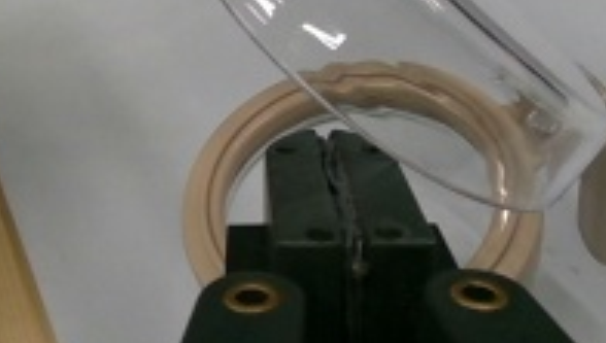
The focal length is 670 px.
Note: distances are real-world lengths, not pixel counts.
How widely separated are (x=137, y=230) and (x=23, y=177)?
0.223 feet

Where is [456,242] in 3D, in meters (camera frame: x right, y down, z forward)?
(0.054, 0.025, 0.243)

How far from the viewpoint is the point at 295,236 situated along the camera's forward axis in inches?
3.14

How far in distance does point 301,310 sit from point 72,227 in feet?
0.742

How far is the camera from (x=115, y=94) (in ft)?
1.048

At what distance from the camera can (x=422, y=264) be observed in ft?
0.256

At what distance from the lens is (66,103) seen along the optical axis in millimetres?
320

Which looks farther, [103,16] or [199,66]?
[103,16]

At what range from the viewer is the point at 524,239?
129 mm

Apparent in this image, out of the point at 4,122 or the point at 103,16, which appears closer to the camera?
the point at 4,122

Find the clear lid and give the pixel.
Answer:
[397,32]

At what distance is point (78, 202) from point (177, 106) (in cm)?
6.3

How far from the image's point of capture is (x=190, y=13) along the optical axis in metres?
0.347

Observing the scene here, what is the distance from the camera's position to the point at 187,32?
1.110 feet

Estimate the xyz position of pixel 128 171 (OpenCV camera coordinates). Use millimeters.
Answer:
(-76, 0, 288)

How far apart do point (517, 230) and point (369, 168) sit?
5.1cm

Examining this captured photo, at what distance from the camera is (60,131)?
0.309 m

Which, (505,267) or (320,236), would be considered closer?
(320,236)
